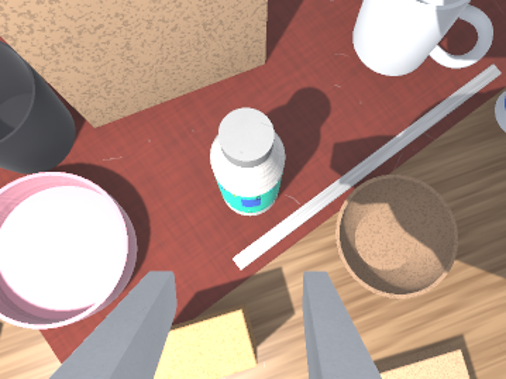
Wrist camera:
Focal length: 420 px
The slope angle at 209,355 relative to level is 0 deg.
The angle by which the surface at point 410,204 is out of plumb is 39 deg.
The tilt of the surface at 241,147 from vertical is 90 deg.
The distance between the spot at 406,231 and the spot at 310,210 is 8.2 centimeters.
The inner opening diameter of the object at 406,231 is 8.8 centimeters.
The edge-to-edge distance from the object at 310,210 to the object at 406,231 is 1.6 centimeters.
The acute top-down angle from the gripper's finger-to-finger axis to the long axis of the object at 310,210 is 37 deg.
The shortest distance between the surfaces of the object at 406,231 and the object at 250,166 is 4.9 centimeters.
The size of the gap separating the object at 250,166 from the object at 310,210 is 1.5 centimeters.
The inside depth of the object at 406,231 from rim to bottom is 3.1 centimeters.
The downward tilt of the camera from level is 77 deg.
